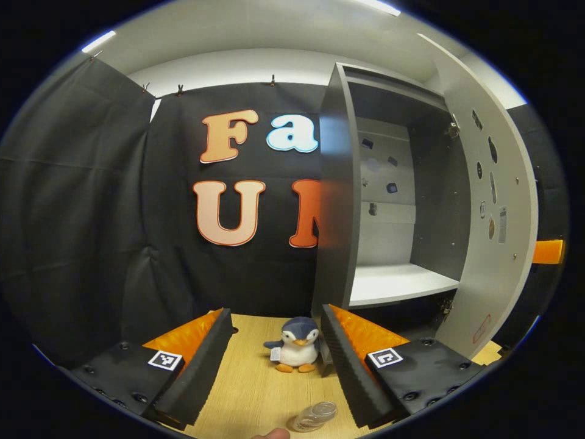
Question: What's the depth of the penguin plush at (298,350) in this frame (centimeters)? Use a full sentence.
Answer: Seen from the camera, the penguin plush at (298,350) lies at a depth of 42.2 centimeters.

Question: depth of point (292,241)
(in centimeters) Use a full sentence.
Answer: Seen from the camera, point (292,241) lies at a depth of 77.4 centimeters.

Question: Am I right that the grey cabinet at (339,201) is closer to the camera than point (224,108), or not?
Answer: Yep.

Question: Which is closer to where the photo was taken from, point (203,331) or point (274,313)? Use a full sentence.
Answer: Of point (203,331) and point (274,313), the one in front from the camera's view is point (203,331).

Question: Checking: how far is point (360,321) from my camera right now (centimeters)? Tell me briefly.
Answer: The camera is separated from point (360,321) by 11.7 centimeters.

Question: From the camera's point of view, is point (235,241) more than 200 centimeters away?
Answer: Nope.

Question: Find the real distance, not the image one, between the penguin plush at (298,350) and the grey cabinet at (339,201). (in centimeters) Use a full sentence.
Answer: In the real scene, the penguin plush at (298,350) and the grey cabinet at (339,201) are separated by 46.0 centimeters, point to point.

Question: How much distance separates the camera from point (234,231) (centimeters)? Use a full sentence.
Answer: By my estimate, point (234,231) is 77.9 centimeters from the camera.

